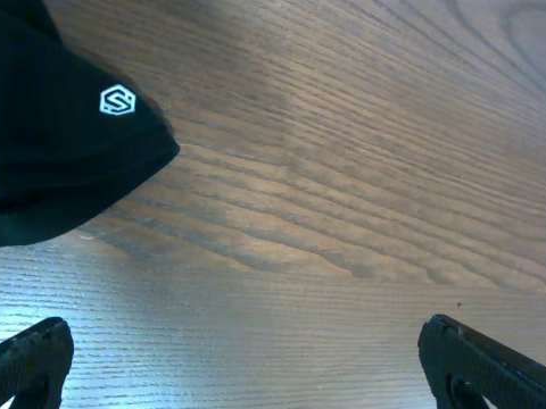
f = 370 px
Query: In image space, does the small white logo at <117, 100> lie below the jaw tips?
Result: no
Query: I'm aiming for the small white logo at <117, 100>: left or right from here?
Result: left
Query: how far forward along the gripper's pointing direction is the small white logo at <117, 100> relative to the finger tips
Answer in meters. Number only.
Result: 0.123
